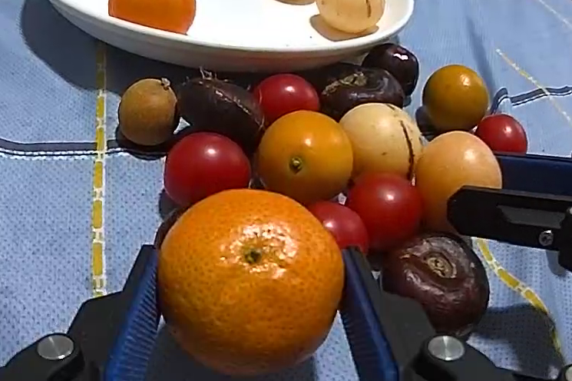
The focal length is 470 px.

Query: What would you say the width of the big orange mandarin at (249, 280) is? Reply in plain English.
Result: Approximately 1.7 inches.
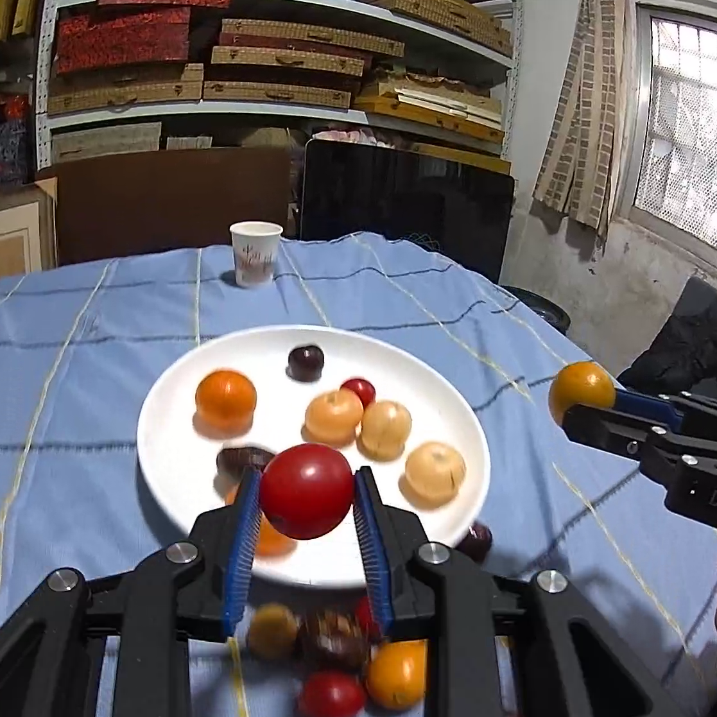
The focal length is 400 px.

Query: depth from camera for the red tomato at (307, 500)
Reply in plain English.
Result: Close to 4.2 inches.
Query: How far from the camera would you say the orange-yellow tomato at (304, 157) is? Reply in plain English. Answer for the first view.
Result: Looks like 6.5 inches.
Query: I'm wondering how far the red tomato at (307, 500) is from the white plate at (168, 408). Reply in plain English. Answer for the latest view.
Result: About 8.2 inches, straight-line.
